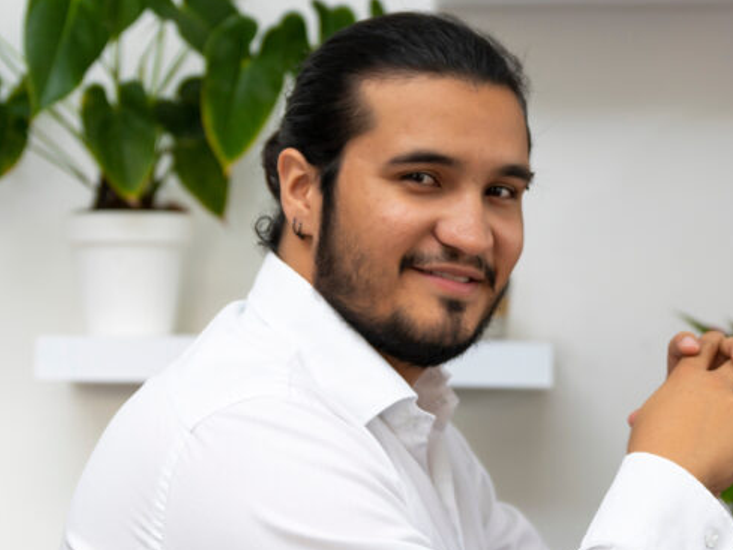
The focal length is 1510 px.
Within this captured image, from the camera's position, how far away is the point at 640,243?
8.12 feet

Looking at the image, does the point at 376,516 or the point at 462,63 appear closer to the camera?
the point at 376,516

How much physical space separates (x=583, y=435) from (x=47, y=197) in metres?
0.98

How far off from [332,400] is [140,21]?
1.47 metres

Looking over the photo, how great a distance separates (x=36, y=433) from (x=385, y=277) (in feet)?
4.67

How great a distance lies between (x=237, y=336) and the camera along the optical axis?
127 centimetres

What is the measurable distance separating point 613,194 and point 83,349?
0.88 m

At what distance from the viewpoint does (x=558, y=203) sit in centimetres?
249

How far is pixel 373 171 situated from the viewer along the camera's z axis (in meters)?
1.30

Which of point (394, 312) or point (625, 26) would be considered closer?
point (394, 312)

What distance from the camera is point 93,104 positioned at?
2.35 meters

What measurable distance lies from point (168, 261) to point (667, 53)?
88cm

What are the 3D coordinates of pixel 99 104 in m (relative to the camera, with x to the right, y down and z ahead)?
(-0.40, -0.26, 2.35)

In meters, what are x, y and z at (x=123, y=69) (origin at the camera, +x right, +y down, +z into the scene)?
(-0.40, -0.34, 2.57)

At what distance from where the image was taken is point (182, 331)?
2538mm

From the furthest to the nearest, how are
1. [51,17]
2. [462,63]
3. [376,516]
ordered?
[51,17] > [462,63] > [376,516]

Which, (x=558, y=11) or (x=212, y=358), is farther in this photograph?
(x=558, y=11)

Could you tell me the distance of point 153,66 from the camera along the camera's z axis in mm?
2568

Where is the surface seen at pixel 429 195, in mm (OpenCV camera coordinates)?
(54, -68, 1297)

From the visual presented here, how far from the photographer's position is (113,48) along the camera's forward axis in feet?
8.29

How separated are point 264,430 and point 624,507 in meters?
0.28

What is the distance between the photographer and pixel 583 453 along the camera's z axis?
247 cm

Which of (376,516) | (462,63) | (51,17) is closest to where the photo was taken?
(376,516)
